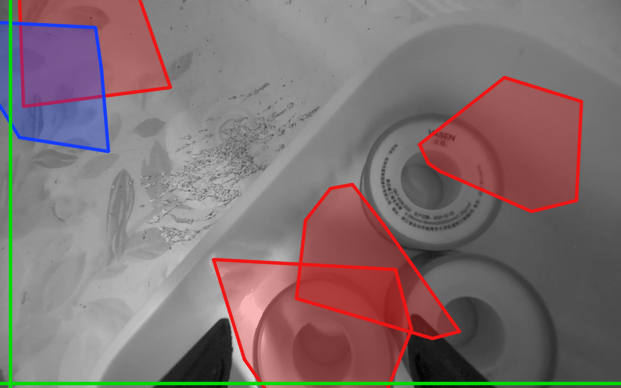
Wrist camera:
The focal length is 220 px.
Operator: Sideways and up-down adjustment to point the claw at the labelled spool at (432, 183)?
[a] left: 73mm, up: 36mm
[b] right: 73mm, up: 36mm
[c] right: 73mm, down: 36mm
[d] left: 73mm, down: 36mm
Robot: [b] right: 73mm, up: 36mm
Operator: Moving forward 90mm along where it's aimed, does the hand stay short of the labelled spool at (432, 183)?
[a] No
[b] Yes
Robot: [a] No
